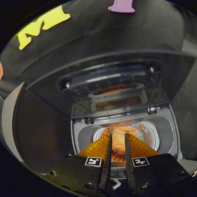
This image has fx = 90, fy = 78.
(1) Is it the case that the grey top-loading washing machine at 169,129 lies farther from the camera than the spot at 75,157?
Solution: Yes.
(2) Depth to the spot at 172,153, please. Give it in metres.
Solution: 0.147 m.
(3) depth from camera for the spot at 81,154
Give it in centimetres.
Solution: 8.1 cm.
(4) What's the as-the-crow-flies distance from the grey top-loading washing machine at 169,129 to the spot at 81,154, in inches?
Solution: 10.9 in.
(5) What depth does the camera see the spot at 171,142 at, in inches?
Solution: 6.8 in.
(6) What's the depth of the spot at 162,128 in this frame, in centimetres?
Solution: 22.9 cm.
